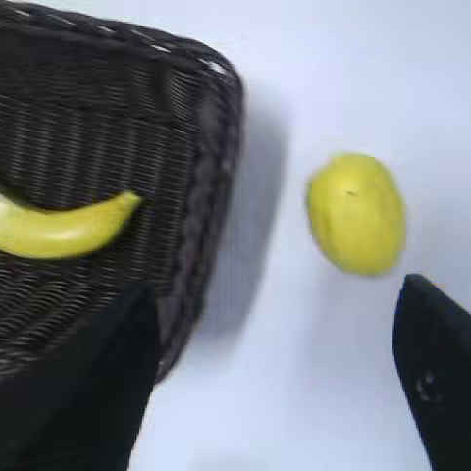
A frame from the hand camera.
Prompt: How far must the arm move sideways so the gripper is aligned with the banana at pixel (x=9, y=226)? (in cm) Round it. Don't use digits.
Response: Left seventeen centimetres

Prompt: Estimate depth: the banana at pixel (x=9, y=226). (in cm) Round it. Don't use digits.
Response: Thirty-two centimetres

